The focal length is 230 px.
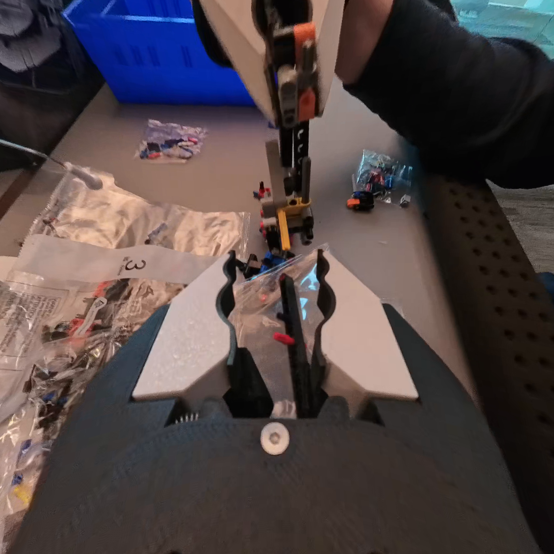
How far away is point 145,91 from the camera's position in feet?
1.212

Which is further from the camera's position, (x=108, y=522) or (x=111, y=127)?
(x=111, y=127)

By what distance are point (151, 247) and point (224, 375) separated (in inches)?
8.40

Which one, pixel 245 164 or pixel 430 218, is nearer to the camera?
pixel 430 218

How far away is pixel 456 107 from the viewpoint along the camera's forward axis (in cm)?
24.1

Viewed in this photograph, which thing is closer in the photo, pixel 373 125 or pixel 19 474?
pixel 19 474

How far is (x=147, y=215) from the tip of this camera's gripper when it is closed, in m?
0.204

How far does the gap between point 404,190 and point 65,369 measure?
15.96 inches

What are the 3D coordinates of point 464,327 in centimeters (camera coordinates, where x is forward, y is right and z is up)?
(22.1, 17.9, -4.8)

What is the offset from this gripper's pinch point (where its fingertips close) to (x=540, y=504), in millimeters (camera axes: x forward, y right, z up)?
(6, 178, -170)

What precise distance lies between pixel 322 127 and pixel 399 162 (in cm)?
13.5

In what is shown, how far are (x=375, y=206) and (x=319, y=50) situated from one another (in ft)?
0.755

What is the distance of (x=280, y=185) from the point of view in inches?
5.39

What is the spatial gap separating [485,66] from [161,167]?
376mm

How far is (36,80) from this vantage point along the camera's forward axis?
303 mm

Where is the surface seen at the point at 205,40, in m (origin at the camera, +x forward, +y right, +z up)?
(0.140, -0.043, 0.142)

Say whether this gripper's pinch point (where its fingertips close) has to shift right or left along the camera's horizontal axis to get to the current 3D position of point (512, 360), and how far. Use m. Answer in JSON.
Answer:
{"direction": "right", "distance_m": 0.199}

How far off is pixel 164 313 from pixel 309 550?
0.247 feet

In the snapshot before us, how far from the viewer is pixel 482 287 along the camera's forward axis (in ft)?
0.745

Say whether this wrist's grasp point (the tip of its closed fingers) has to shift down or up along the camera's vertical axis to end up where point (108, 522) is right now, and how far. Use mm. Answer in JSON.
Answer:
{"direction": "down", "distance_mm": 56}

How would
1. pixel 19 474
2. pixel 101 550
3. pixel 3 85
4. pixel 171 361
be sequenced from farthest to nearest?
pixel 3 85, pixel 19 474, pixel 171 361, pixel 101 550

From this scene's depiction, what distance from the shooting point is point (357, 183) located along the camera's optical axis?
313 millimetres

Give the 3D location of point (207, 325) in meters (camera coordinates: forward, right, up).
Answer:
(0.082, -0.025, -0.017)

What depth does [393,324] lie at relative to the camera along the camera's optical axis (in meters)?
0.082

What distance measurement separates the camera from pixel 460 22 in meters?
2.568

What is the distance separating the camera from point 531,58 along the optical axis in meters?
0.233

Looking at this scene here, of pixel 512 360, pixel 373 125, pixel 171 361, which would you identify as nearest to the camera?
pixel 171 361
